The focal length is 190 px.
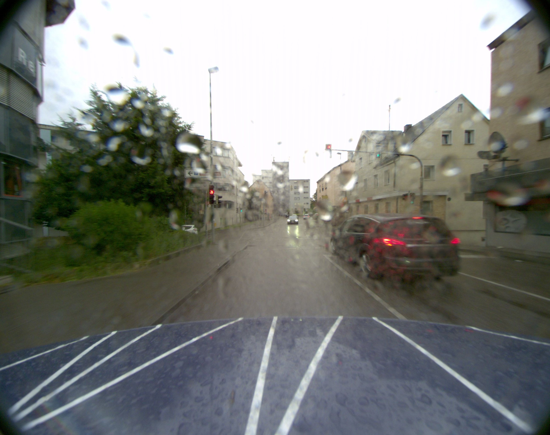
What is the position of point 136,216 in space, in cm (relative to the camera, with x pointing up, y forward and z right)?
(11, 629, -455)

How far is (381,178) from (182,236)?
17.9 metres

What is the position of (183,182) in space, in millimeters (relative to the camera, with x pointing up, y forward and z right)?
(2437, 12868, -6143)

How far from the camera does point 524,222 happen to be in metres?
8.02

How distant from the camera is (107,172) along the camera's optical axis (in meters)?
10.1

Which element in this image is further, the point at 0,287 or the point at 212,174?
the point at 212,174

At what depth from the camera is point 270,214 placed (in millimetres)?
51421

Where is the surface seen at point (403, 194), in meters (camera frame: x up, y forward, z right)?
(2.04, 15.47, 10.20)

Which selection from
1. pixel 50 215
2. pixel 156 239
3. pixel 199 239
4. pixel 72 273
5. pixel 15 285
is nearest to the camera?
pixel 15 285

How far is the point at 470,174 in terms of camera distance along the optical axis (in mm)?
15542

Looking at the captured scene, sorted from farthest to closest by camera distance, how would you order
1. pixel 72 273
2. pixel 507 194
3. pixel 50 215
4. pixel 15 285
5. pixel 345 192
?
pixel 345 192 → pixel 50 215 → pixel 507 194 → pixel 72 273 → pixel 15 285

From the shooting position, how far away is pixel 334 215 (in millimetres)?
33420

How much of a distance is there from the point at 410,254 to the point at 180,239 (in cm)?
971

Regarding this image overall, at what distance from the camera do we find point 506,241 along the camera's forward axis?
864 centimetres

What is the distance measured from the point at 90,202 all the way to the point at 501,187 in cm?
1974

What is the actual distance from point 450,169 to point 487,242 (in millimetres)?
8862

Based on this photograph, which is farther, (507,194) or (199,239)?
(199,239)

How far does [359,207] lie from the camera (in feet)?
80.5

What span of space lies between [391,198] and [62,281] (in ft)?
63.7

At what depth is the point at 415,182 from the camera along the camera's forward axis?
15.6 meters

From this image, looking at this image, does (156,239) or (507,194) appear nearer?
(156,239)

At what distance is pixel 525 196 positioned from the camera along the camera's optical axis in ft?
23.3

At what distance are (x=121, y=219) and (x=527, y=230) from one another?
15.1 m
